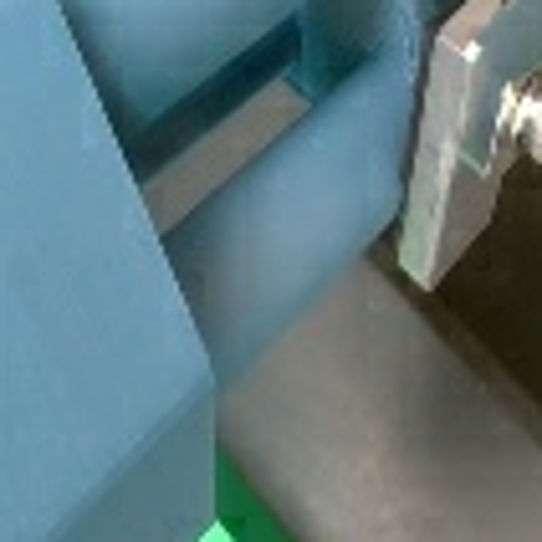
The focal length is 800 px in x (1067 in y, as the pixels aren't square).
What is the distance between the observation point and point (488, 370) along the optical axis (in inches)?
9.73

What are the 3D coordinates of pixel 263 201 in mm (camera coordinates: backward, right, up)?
(-122, -1, 8)

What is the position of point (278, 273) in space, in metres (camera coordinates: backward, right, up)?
(-0.121, 0.001, 0.000)

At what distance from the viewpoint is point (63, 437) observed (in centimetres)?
9.0

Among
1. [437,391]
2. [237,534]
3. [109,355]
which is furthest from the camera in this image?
[437,391]

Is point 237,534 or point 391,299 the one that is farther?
point 391,299

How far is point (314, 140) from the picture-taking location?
0.423ft

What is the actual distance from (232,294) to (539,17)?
5.4 centimetres

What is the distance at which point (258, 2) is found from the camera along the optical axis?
0.385 ft

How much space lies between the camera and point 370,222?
0.434 feet

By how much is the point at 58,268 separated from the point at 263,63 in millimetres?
71

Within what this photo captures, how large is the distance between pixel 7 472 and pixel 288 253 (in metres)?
0.051

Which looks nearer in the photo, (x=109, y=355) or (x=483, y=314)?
(x=109, y=355)

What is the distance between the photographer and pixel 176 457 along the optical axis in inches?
4.00

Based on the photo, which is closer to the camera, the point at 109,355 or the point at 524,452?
the point at 109,355

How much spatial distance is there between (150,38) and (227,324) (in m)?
0.032

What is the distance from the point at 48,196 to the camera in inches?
3.58

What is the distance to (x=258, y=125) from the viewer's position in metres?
0.349

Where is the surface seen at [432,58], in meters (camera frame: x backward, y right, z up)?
(-0.119, 0.024, 0.024)

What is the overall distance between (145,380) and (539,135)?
6.4cm

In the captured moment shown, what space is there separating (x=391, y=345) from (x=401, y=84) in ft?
0.619

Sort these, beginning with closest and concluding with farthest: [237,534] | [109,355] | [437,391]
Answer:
[109,355]
[237,534]
[437,391]

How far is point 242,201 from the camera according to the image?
0.122 metres
